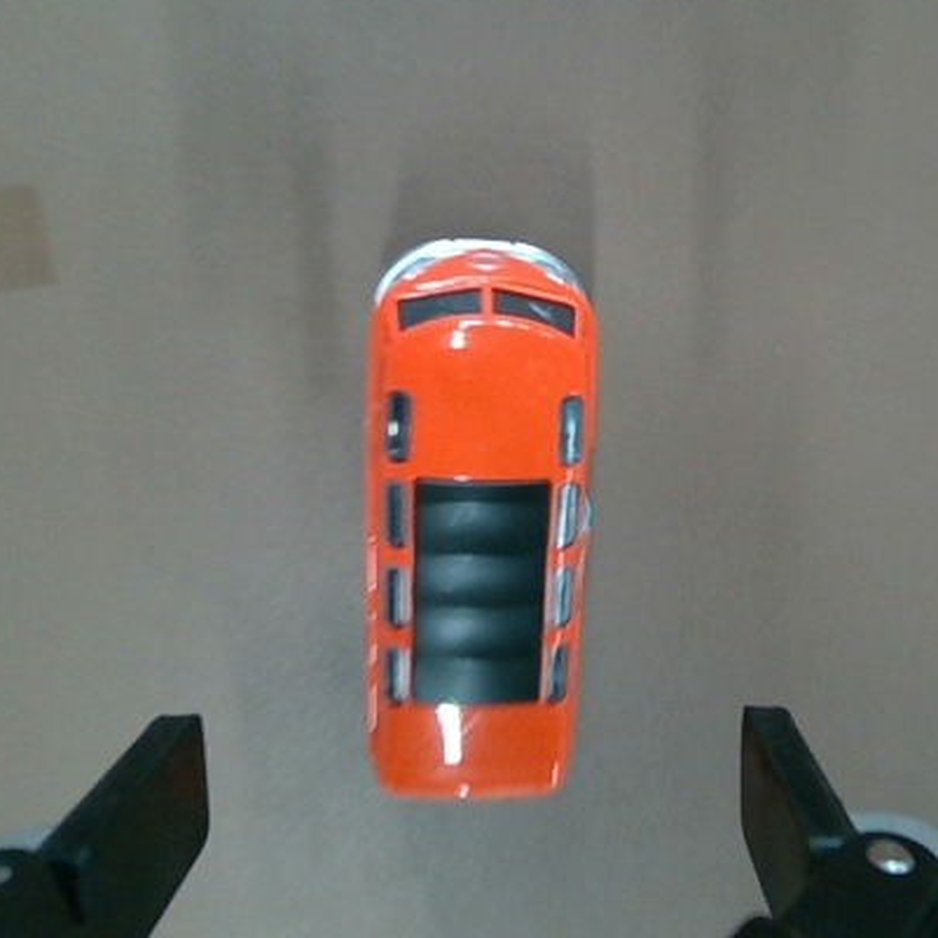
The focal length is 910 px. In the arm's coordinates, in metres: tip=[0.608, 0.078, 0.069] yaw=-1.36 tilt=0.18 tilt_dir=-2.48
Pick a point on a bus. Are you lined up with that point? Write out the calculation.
Bus: pixel (478, 567)
Going straight down, the gripper lands at: (476, 656)
Gap right in the picture: about 0.001 m
Gap up in the picture: about 0.020 m
Picture right, in the arm's axes = (cos(yaw), sin(yaw)) = (cos(-1.36), sin(-1.36)) = (0.209, -0.978)
Picture up, in the arm's axes = (-sin(yaw), cos(yaw)) = (0.978, 0.209)
Move = gap right * picture right + gap up * picture up = 0.001 * (0.209, -0.978) + 0.020 * (0.978, 0.209) = (0.020, 0.003) m
New position = tip + move = (0.608, 0.078) + (0.020, 0.003) = (0.628, 0.081) m
Distance to move = sqrt(0.020^2 + 0.003^2) = 0.02022 m
Lined up (within 0.02 m)? 0.02022 >= 0.02, so no
